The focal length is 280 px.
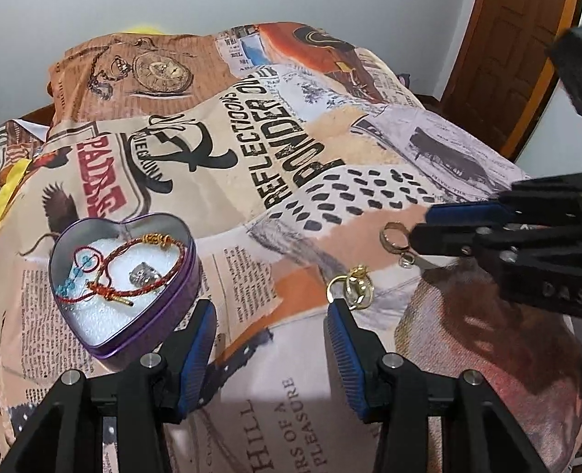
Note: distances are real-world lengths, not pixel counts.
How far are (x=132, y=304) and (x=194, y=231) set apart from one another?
8.8 cm

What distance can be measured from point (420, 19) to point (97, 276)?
2.109 metres

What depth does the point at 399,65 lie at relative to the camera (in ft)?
5.250

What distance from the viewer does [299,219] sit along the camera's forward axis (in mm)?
180

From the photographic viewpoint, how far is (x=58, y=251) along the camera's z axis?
141mm

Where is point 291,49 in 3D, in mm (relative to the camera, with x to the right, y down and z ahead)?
(7, -466, 596)

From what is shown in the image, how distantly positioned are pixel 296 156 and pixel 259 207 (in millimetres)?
68

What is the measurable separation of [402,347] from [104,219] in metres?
0.202

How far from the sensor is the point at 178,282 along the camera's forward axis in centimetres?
14.7

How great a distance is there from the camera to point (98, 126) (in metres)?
0.354

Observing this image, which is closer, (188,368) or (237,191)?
(188,368)

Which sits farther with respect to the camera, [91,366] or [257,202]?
[257,202]

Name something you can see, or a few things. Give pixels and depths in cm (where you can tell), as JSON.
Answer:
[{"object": "purple heart-shaped tin", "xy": [162, 326], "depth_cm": 14.3}, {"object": "red cord bracelet", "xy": [125, 293]}, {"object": "single thin ring", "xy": [394, 238]}, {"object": "wooden door", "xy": [516, 31]}, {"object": "bedspread", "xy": [272, 132], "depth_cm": 28.1}]

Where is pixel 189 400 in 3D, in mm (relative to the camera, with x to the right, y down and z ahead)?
(-29, 47, 68)

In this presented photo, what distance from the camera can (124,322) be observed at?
0.122 meters

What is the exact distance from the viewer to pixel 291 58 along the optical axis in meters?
0.588

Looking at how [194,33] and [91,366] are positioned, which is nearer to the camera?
[91,366]

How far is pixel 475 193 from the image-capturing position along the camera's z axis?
0.812 feet
